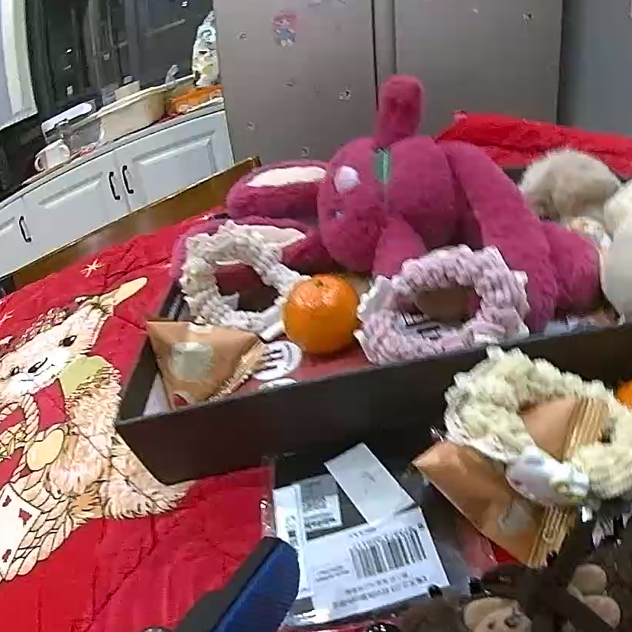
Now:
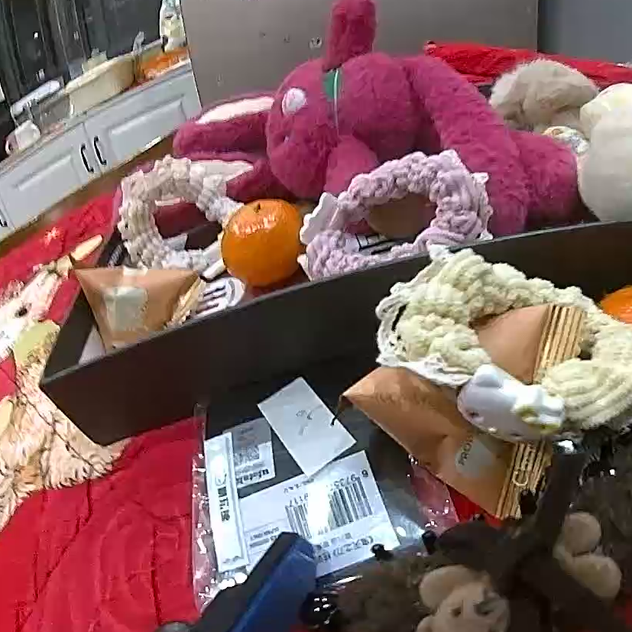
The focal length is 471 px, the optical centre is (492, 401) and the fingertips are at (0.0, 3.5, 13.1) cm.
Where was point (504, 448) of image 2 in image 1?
[538, 511]
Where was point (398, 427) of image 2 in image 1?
[454, 491]
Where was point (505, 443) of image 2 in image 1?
[539, 507]
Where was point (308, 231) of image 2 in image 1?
[365, 310]
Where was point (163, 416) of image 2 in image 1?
[231, 464]
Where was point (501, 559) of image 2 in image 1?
[527, 586]
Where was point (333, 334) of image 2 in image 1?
[393, 408]
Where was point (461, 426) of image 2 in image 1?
[506, 493]
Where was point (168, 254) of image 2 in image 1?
[227, 312]
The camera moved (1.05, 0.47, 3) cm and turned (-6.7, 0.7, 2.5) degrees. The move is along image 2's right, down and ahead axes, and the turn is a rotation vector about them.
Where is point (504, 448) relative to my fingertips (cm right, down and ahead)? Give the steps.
In image 1: (538, 511)
Lens distortion: small
With the camera's turn undone = (538, 511) rotated by (6.7, -0.7, -2.5) degrees = (535, 452)
Disparity in x = 535 − 504 = 31 px
Pixels from centre = 535 − 492 = 43 px
Depth = (focal length × move right − pixels from centre × move ahead) / disparity = (471 × 1.05 − 43 × 3) / 31 = (494.55 − 129) / 31 = 365.55 / 31 = 11.8 cm
Right of the camera = (x − centre x) × depth / focal length = (504 − 492) × 11.8 / 471 = 0.3 cm
Down from the camera = (y − centre y) × depth / focal length = (448 − 401) × 11.8 / 471 = 1.2 cm
From the fingertips = (right, down, depth) − fingertips = (0.3, 1.2, 11.8) − (0.0, 3.5, 13.1) = (0.3, -2.3, -1.3) cm
Between the fingers? no
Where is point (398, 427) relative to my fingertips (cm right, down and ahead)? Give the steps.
In image 1: (454, 491)
Lens distortion: small
With the camera's turn undone = (454, 491) rotated by (6.7, -0.7, -2.5) degrees = (452, 437)
Disparity in x = 452 − 398 = 54 px
Pixels from centre = 452 − 492 = -40 px
Depth = (focal length × move right − pixels from centre × move ahead) / disparity = (471 × 1.05 − (-40) × 3) / 54 = (494.55 − (-120)) / 54 = 614.55 / 54 = 11.4 cm
Right of the camera = (x − centre x) × depth / focal length = (398 − 492) × 11.4 / 471 = -2.3 cm
Down from the camera = (y − centre y) × depth / focal length = (427 − 401) × 11.4 / 471 = 0.6 cm
From the fingertips = (right, down, depth) − fingertips = (-2.3, 0.6, 11.4) − (0.0, 3.5, 13.1) = (-2.3, -2.9, -1.7) cm
Between the fingers? no
